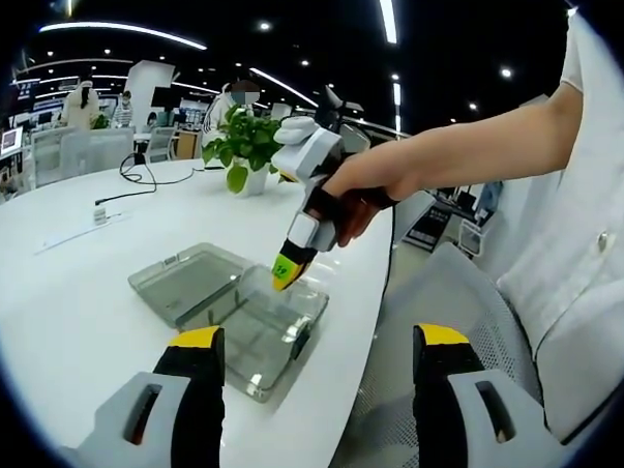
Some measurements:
Find a potted plant. Give the pixel, then the depth in centimetres.
(x=244, y=145), 63.3 centimetres
